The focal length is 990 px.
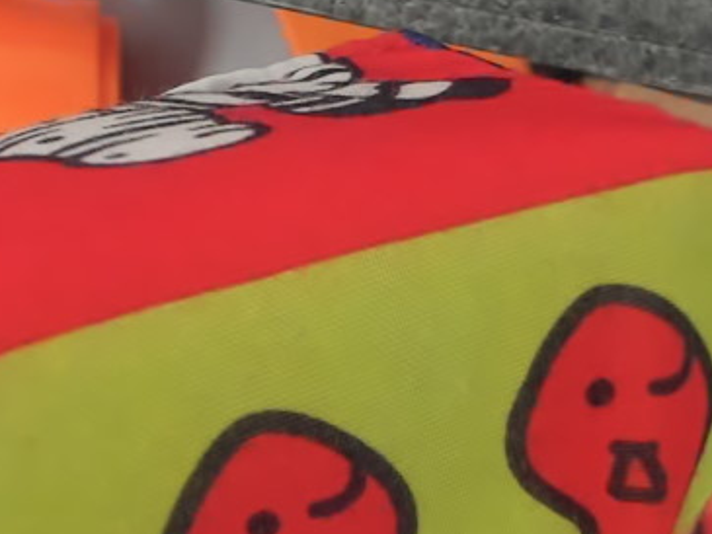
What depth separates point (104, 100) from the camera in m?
0.19

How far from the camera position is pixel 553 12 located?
0.17 m

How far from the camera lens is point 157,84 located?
228 mm

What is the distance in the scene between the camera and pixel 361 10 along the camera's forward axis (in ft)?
0.56

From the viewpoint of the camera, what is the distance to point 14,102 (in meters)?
0.19

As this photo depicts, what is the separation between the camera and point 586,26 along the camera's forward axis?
0.17 metres

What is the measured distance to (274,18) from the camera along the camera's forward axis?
8.86 inches

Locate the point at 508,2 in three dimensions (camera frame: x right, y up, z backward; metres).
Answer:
(0.025, 0.043, -0.166)

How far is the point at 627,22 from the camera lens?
0.16m

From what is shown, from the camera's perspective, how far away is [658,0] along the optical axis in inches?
6.36
